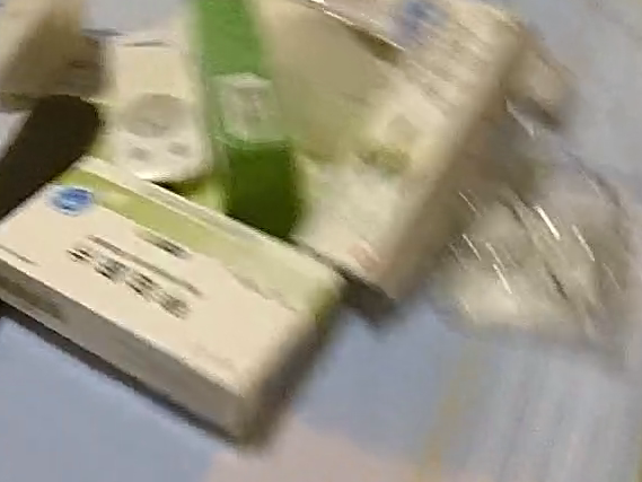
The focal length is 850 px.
width (the cardboard box near (202, 307)): 3 inches
the cardboard box near (202, 307) depth (from camera): 11 inches
